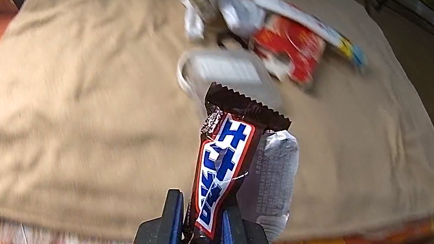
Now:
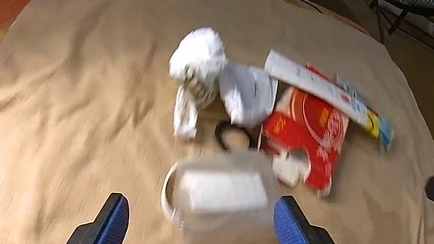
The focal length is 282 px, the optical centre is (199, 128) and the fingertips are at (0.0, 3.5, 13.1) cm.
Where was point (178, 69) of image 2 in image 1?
out of view
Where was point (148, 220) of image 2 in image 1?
[166, 92]
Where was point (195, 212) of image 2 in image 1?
[205, 80]
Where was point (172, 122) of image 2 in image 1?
[183, 28]
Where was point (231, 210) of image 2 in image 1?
[233, 82]
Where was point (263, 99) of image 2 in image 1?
[253, 19]
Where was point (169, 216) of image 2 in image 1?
[184, 84]
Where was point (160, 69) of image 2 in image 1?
out of view
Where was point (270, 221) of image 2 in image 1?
[265, 95]
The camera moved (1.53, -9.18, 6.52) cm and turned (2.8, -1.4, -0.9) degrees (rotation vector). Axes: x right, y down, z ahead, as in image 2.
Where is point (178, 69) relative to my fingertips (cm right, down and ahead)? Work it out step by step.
Same point in image 1: out of view, so can't triangulate
Depth by eye ~ 22.4 cm
Right of the camera = (x - centre x) * depth / focal length = (178 - 199) * 22.4 / 282 = -1.7 cm
Down from the camera = (y - centre y) * depth / focal length = (69 - 128) * 22.4 / 282 = -4.7 cm
Offset = (right, down, depth) - fingertips = (-1.7, -4.7, 22.4) - (0.0, 3.5, 13.1) = (-1.7, -8.2, 9.3) cm
Between the fingers? no
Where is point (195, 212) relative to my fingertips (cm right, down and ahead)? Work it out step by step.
Same point in image 1: (205, 80)
Lens distortion: small
Without the rotation = (205, 80) rotated by (-2.8, 1.4, 0.9) degrees = (212, 94)
Parallax in y = 94 - 212 = -118 px
Pixels from centre = 94 - 128 = -34 px
Depth = (focal length * move down - pixels from centre * move ahead) / parallax = (282 * (-9.18) - (-34) * 6.52) / (-118) = (-2588.76 - (-221.68)) / (-118) = -2367.08 / (-118) = 20.1 cm
Right of the camera ~ -0.3 cm
Down from the camera ~ 6.2 cm
Offset = (right, down, depth) - fingertips = (-0.3, 6.2, 20.1) - (0.0, 3.5, 13.1) = (-0.3, 2.7, 7.0) cm
Between the fingers? no
